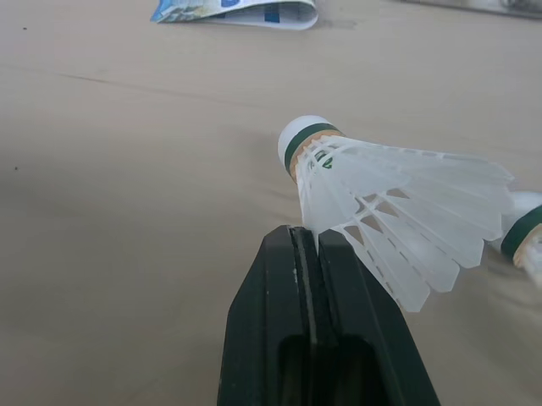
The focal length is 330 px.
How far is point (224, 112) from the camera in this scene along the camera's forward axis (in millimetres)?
195

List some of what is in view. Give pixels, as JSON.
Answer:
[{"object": "white shuttlecock", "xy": [382, 199]}]

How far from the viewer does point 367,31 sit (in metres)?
0.292

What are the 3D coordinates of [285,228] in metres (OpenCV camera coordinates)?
(0.004, 0.006, 0.089)

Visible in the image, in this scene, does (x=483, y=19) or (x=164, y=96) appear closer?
(x=164, y=96)

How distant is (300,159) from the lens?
12.6 centimetres

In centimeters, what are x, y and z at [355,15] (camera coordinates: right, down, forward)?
(8.1, -18.2, 31.7)

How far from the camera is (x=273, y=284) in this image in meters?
0.064

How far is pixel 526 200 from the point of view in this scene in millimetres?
126

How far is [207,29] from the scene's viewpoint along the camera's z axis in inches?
10.96

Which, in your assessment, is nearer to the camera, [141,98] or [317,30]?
[141,98]

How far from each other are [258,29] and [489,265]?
0.252 meters

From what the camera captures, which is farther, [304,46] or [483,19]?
[483,19]

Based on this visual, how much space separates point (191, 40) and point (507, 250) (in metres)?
0.254

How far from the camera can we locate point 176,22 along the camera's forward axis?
284 millimetres

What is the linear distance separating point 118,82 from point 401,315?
220 millimetres

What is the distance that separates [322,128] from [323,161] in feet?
0.057

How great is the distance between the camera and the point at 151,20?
11.22 inches
